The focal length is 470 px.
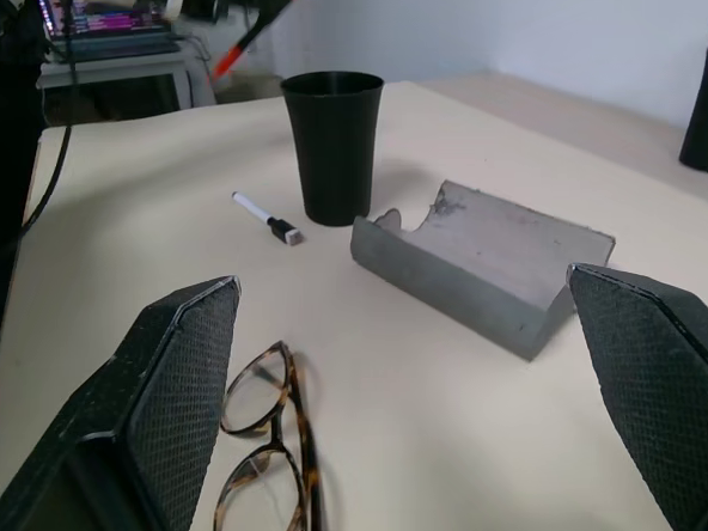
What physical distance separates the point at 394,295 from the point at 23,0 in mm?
357

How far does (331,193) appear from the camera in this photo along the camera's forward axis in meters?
0.40

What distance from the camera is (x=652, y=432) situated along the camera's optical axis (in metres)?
0.07

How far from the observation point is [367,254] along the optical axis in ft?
1.12

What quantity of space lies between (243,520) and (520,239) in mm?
278

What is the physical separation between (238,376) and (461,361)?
13.4 centimetres

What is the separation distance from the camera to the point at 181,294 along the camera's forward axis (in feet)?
0.27

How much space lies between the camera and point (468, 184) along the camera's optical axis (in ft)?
1.60

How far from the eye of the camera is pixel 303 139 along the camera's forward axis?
0.37m

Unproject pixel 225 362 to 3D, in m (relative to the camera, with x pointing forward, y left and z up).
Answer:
(0.092, 0.025, -0.019)

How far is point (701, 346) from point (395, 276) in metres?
0.27

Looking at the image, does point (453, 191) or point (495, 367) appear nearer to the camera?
point (495, 367)

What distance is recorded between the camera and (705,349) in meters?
0.06

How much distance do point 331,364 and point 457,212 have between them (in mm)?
193

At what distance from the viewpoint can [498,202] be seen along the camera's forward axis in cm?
38.4

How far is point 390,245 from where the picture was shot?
0.33 meters

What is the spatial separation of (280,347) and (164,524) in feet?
0.75

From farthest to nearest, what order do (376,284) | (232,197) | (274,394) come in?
1. (232,197)
2. (376,284)
3. (274,394)

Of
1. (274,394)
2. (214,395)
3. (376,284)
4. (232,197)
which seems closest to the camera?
(214,395)

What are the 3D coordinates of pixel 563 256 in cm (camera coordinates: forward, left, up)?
(35.1, -15.7, 0.7)

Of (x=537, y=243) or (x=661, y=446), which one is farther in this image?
(x=537, y=243)

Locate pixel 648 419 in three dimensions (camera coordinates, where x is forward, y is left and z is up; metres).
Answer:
(0.074, -0.047, -0.024)

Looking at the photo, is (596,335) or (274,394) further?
(274,394)
